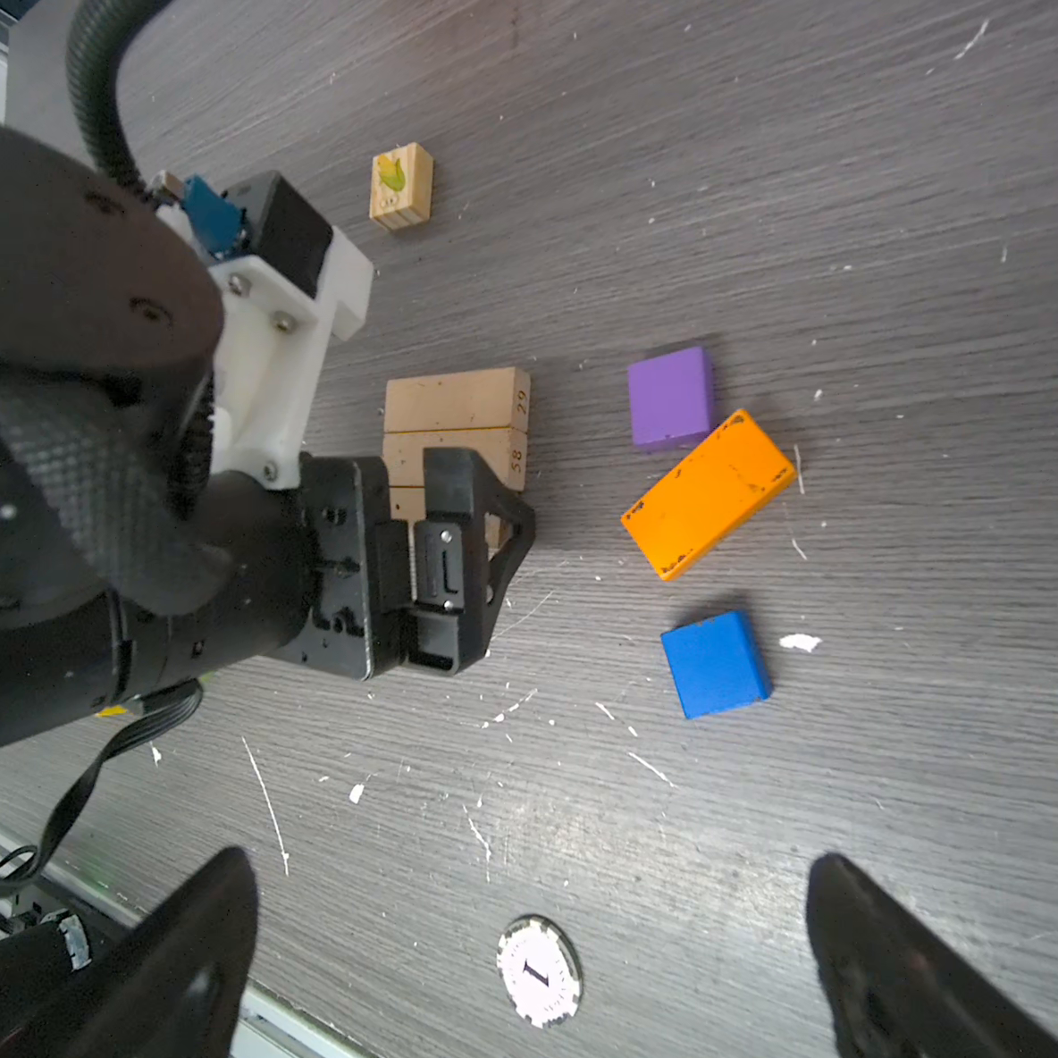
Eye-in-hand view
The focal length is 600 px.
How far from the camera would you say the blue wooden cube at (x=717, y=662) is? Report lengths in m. 0.210 m.
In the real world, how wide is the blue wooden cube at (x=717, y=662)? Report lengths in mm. 31 mm.
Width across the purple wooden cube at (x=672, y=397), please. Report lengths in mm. 31 mm.
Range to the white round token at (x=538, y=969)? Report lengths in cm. 25.2 cm.
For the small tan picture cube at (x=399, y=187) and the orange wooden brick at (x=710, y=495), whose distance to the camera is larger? The small tan picture cube.
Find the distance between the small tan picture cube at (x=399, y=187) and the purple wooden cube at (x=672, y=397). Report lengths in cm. 18.2 cm.
